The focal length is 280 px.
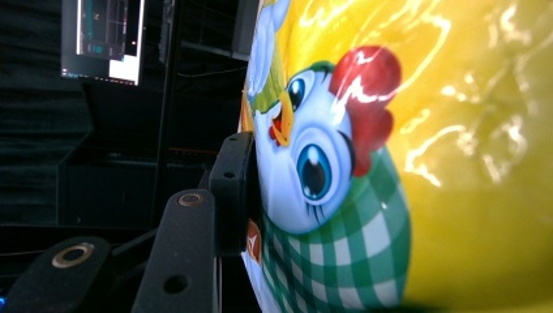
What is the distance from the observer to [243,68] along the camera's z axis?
73.40 inches

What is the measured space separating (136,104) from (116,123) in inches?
9.49

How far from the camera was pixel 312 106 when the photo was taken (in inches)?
2.61

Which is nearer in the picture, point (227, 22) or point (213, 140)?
point (227, 22)

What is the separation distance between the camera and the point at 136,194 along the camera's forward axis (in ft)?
5.172

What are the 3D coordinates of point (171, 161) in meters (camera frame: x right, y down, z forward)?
(-0.718, 0.029, 1.940)

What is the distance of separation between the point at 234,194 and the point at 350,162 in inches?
1.66

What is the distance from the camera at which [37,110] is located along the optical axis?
1804 millimetres

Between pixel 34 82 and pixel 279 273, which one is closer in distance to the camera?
pixel 279 273

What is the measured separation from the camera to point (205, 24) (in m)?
1.763

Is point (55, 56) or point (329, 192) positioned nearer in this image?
point (329, 192)

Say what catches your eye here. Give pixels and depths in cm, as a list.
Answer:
- cartoon chicken (326, 150): 6.3 cm

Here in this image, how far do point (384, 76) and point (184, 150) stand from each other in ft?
6.549

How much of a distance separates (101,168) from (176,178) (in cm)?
39.7

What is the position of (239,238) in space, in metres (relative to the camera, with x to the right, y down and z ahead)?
(-0.012, 0.026, 0.092)

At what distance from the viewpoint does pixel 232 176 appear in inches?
3.58

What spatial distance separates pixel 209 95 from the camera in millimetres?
1884

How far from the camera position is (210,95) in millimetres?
1886
